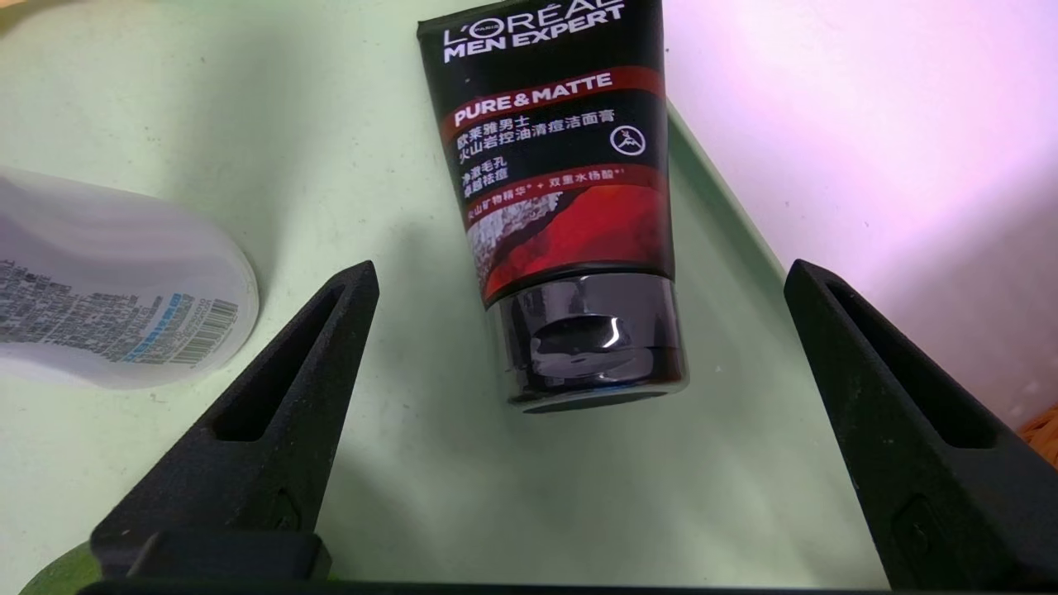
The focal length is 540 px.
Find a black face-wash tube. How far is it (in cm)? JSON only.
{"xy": [545, 77], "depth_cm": 14.6}
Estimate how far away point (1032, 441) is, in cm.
16.1
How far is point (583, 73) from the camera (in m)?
0.14
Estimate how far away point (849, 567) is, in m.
0.16
